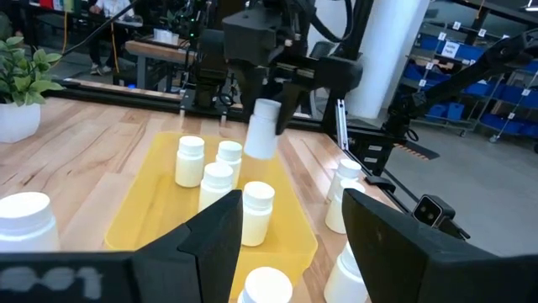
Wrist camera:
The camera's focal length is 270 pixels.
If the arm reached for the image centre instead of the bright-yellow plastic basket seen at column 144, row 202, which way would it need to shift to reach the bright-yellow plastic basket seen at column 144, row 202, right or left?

Left.

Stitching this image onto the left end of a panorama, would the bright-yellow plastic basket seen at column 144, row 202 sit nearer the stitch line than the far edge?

No.

